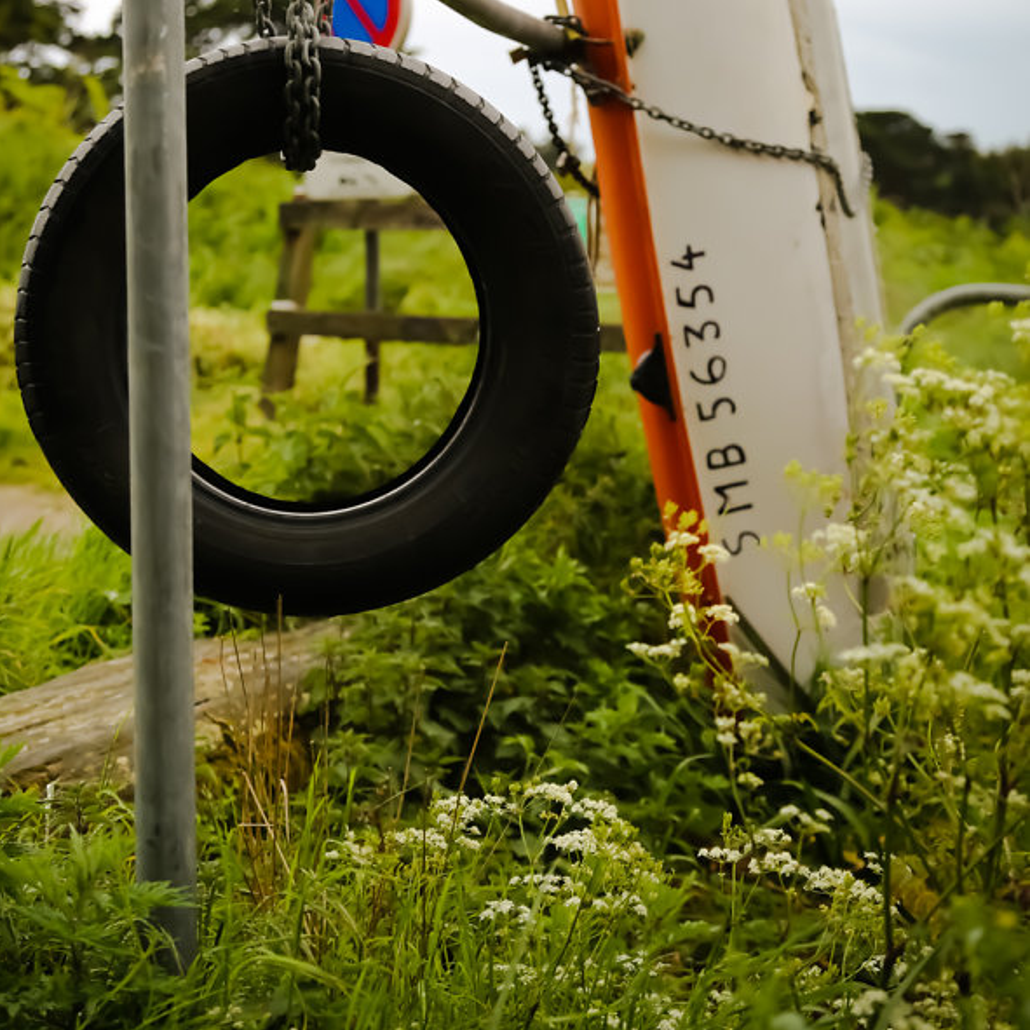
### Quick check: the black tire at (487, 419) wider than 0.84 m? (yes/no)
No.

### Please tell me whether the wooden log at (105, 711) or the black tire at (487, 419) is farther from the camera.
The wooden log.

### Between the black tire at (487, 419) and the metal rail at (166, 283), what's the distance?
Roughly 0.42 m.

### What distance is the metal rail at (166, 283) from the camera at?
Roughly 1.48 m.

